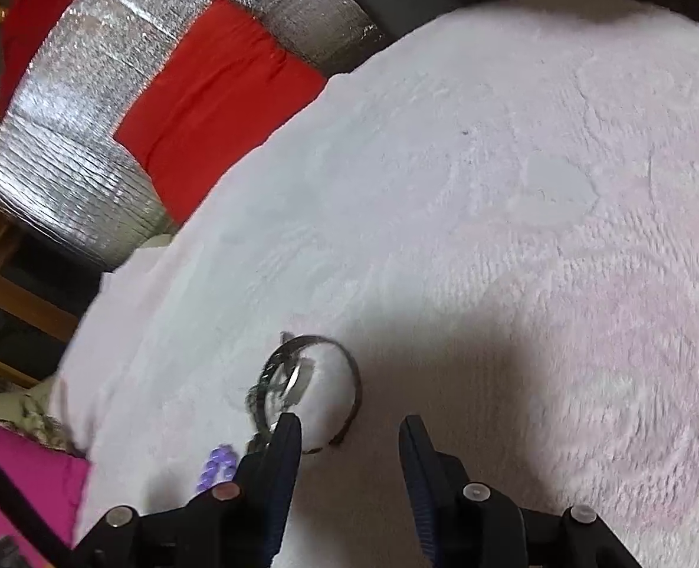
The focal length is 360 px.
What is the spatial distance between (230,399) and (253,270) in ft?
0.376

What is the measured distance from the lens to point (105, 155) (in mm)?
726

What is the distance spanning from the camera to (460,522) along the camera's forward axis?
0.216ft

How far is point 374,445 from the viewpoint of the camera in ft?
0.478

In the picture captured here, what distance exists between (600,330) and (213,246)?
0.412 m

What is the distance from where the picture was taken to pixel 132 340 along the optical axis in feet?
1.599

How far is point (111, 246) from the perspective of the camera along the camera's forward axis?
898 mm

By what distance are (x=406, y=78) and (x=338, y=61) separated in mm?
509

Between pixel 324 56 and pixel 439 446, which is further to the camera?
pixel 324 56

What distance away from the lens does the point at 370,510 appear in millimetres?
129

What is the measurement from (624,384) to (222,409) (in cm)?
23.6

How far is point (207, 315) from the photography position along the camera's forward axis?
324mm

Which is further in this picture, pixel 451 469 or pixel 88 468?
pixel 88 468

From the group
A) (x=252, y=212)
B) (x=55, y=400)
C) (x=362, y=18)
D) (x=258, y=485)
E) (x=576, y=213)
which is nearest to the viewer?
(x=258, y=485)

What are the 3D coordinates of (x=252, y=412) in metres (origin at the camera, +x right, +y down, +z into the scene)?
(-0.059, 0.076, 0.202)

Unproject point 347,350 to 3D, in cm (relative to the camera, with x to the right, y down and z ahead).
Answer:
(-0.1, 3.4, 18.4)

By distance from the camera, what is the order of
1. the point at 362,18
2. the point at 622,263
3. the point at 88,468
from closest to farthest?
the point at 622,263 < the point at 88,468 < the point at 362,18

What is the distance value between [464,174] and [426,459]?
0.532 ft

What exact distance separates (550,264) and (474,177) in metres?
0.075

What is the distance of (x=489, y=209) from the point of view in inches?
6.77

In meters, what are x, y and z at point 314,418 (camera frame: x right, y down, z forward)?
(-0.018, 0.068, 0.175)

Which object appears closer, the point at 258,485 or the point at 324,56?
the point at 258,485

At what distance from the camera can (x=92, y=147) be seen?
69.8 centimetres
